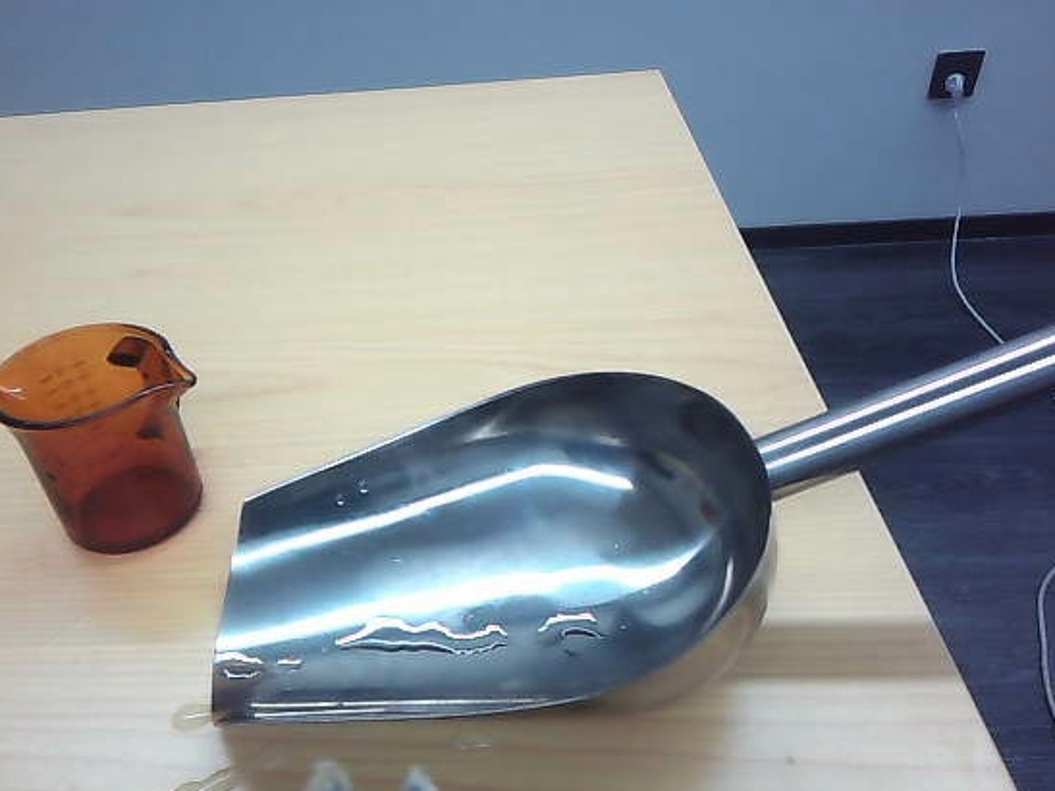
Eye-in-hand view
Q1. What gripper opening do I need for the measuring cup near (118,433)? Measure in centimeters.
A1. 6.0 cm

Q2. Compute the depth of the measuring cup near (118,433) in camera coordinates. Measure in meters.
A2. 0.281 m

